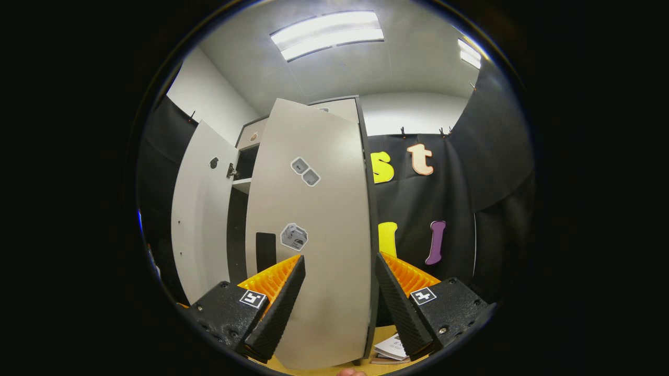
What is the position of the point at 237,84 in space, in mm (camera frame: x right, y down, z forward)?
(-1618, -2010, 1782)

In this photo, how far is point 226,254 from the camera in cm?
47.6

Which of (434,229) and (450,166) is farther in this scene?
(450,166)

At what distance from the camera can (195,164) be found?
0.375 metres

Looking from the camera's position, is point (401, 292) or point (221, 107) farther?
point (221, 107)

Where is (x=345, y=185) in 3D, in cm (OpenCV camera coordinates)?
(2.0, -1.3, 32.8)

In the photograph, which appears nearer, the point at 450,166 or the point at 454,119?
the point at 450,166

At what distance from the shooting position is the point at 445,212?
894 mm

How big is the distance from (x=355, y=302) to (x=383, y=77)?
278.6cm

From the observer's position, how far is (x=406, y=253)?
30.39 inches

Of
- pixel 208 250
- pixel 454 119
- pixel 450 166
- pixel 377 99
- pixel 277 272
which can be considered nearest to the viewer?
pixel 277 272

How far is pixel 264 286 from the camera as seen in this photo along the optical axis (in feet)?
0.286

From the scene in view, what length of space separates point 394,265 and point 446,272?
108.6cm

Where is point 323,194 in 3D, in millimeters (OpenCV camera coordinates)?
(-22, 5, 310)

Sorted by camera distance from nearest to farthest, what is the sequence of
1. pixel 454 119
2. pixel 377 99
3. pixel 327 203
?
pixel 327 203 → pixel 454 119 → pixel 377 99

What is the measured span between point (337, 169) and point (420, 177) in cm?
80.9

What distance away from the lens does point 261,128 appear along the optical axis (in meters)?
0.582

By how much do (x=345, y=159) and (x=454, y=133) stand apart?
4.776ft

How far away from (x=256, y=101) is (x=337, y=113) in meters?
2.745

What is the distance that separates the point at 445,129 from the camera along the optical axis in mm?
1337

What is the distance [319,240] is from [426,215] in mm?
807

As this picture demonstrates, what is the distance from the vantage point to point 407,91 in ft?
6.694

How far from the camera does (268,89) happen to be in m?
2.028
